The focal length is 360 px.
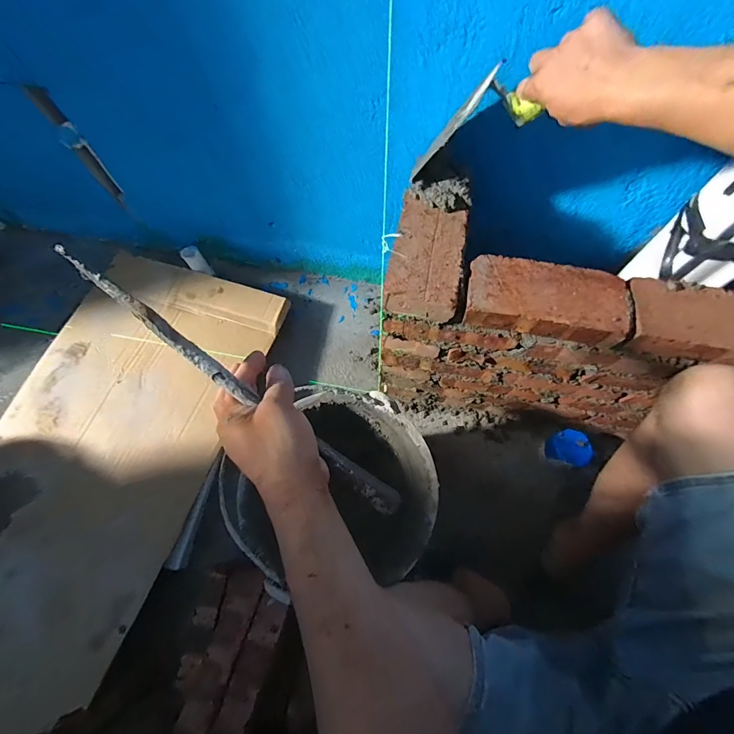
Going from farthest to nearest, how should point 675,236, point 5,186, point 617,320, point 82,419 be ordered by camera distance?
point 5,186, point 82,419, point 675,236, point 617,320

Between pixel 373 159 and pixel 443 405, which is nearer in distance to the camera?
pixel 373 159

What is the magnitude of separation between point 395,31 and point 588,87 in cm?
28.8

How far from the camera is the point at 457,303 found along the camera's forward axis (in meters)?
0.52

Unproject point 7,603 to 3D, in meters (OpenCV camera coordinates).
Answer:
(-0.634, 0.416, 0.633)

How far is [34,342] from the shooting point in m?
0.99

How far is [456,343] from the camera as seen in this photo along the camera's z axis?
1.983 feet

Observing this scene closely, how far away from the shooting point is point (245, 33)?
0.55 metres

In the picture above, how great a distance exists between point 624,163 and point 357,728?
80.4cm

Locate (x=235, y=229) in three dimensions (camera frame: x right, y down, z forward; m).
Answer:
(-0.345, -0.359, 0.953)

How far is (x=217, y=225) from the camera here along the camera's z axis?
0.95 metres

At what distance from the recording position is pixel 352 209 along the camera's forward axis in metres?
0.78

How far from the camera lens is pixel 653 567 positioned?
1.531 ft

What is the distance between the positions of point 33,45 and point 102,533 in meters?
0.86

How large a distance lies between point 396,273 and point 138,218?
0.82 metres

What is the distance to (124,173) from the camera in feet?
2.79

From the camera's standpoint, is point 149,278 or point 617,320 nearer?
point 617,320

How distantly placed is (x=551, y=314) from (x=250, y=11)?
0.60 metres

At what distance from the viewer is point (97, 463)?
740mm

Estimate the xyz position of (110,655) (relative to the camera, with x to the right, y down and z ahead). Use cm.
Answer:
(-43.6, 49.0, 61.2)

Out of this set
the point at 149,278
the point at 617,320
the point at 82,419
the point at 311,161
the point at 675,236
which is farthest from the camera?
the point at 149,278

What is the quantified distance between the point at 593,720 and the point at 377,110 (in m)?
0.82
